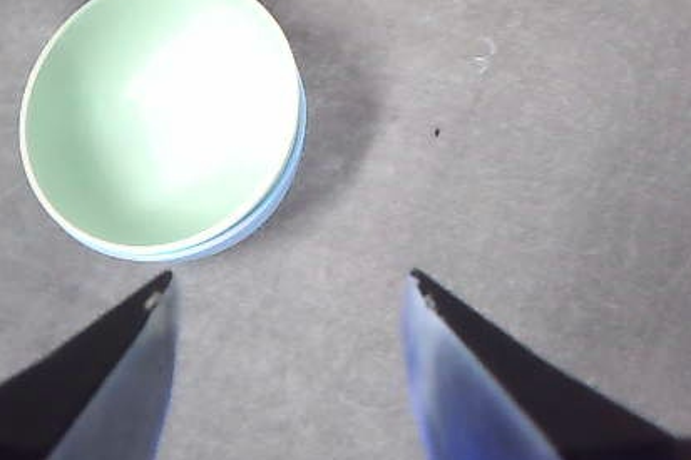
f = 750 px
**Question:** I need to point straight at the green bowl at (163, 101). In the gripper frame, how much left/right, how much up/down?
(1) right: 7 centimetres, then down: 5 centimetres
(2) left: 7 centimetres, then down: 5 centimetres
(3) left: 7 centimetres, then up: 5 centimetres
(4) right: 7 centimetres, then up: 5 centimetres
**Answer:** (2) left: 7 centimetres, then down: 5 centimetres

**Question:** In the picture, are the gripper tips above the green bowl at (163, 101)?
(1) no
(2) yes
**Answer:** (1) no

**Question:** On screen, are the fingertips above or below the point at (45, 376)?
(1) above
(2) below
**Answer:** (1) above

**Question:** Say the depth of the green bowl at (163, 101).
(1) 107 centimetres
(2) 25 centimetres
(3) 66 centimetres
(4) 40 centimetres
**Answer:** (4) 40 centimetres

